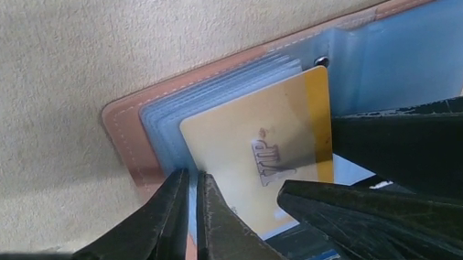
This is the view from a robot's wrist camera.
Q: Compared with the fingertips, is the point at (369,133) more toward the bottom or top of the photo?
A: top
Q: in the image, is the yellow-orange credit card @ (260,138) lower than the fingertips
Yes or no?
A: no
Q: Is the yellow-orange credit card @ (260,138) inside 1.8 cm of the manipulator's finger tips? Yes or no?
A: no
